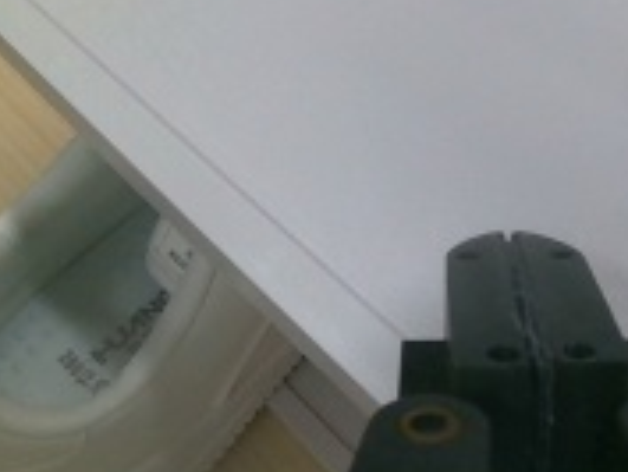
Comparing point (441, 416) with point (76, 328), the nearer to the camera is point (441, 416).
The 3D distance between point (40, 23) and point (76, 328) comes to 16.0 centimetres.
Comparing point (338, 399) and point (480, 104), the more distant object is point (338, 399).
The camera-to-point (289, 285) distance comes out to 12.6 centimetres.
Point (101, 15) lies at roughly 16.9 centimetres from the camera.
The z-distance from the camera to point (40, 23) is 16.9 centimetres.
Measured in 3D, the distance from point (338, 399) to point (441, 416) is 22.0 centimetres.
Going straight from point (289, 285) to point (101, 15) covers 7.9 centimetres.
